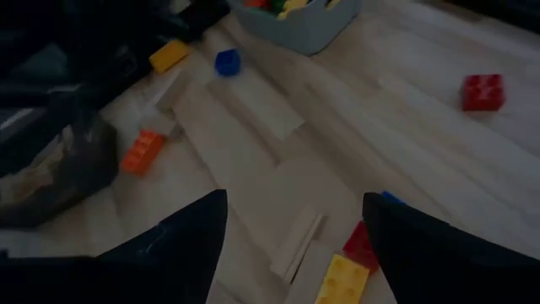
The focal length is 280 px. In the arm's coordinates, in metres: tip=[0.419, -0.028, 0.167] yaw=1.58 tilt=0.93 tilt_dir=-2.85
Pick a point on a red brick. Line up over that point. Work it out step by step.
Red brick: pixel (361, 245)
Spot straight below the gripper: (347, 260)
Error right in the picture ≈ 0.013 m
Error up in the picture ≈ 0.012 m
Picture right, in the arm's axes = (cos(yaw), sin(yaw)) = (cos(1.58), sin(1.58)) = (-0.009, 1.000)
Picture up, in the arm's axes = (-sin(yaw), cos(yaw)) = (-1.000, -0.009)
Move = error right · picture right + error up · picture up = 0.013 · (-0.009, 1.000) + 0.012 · (-1.000, -0.009) = (-0.012, 0.013) m
New position = tip + move = (0.419, -0.028) + (-0.012, 0.013) = (0.407, -0.015) m
Length of the move = √((-0.012)² + 0.013²) = 0.018 m
Lined up to begin with (within 0.02 m)? 0.018 < 0.02, so yes
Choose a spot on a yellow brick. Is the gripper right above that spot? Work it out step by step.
Yellow brick: pixel (342, 279)
Spot straight below the gripper: (347, 260)
Error right in the picture ≈ -0.006 m
Error up in the picture ≈ -0.016 m
Picture right, in the arm's axes = (cos(yaw), sin(yaw)) = (cos(1.58), sin(1.58)) = (-0.009, 1.000)
Picture up, in the arm's axes = (-sin(yaw), cos(yaw)) = (-1.000, -0.009)
Move = error right · picture right + error up · picture up = -0.006 · (-0.009, 1.000) + (-0.016) · (-1.000, -0.009) = (0.016, -0.006) m
New position = tip + move = (0.419, -0.028) + (0.016, -0.006) = (0.435, -0.034) m
Length of the move = √(0.016² + (-0.006)²) = 0.017 m
Lined up (within 0.02 m)? 0.017 < 0.02, so yes
